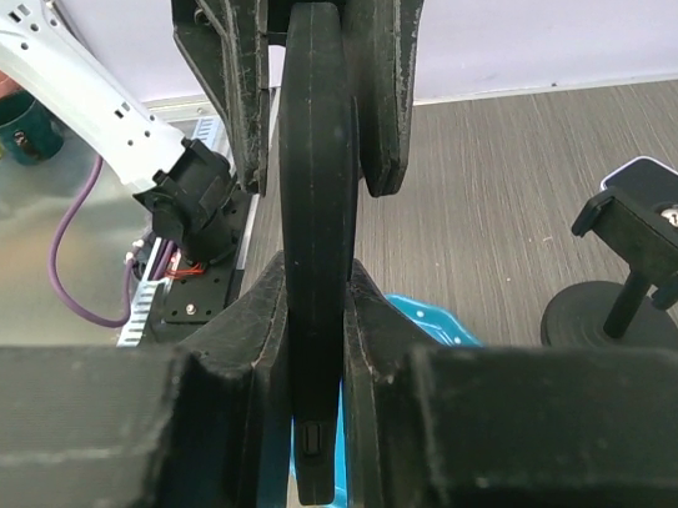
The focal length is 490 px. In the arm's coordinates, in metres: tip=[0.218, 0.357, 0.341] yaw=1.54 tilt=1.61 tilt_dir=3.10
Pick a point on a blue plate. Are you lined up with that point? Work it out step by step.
Blue plate: at (438, 322)
Going straight down, the gripper lands at: (386, 502)
Gap right in the image ≈ 0.062 m
Gap up in the image ≈ 0.143 m
Image right, in the arm's axes = (cos(yaw), sin(yaw)) = (cos(1.54), sin(1.54)) = (0.031, 1.000)
Image up, in the arm's axes = (-sin(yaw), cos(yaw)) = (-1.000, 0.031)
Move = gap right × image right + gap up × image up = 0.062 × (0.031, 1.000) + 0.143 × (-1.000, 0.031) = (-0.141, 0.066) m
Goal = tip + move = (0.218, 0.357) + (-0.141, 0.066) = (0.077, 0.423) m
Length of the move = √((-0.141)² + 0.066²) = 0.156 m
Lined up (within 0.02 m)? 0.156 ≥ 0.02, so no
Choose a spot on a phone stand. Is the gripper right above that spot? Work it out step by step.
Phone stand: at (593, 315)
Going straight down, the gripper lands at: (386, 502)
Gap right in the image ≈ 0.198 m
Gap up in the image ≈ 0.136 m
Image right, in the arm's axes = (cos(yaw), sin(yaw)) = (cos(1.54), sin(1.54)) = (0.031, 1.000)
Image up, in the arm's axes = (-sin(yaw), cos(yaw)) = (-1.000, 0.031)
Move = gap right × image right + gap up × image up = 0.198 × (0.031, 1.000) + 0.136 × (-1.000, 0.031) = (-0.130, 0.202) m
Goal = tip + move = (0.218, 0.357) + (-0.130, 0.202) = (0.088, 0.559) m
Length of the move = √((-0.130)² + 0.202²) = 0.240 m
Lined up (within 0.02 m)? 0.240 ≥ 0.02, so no
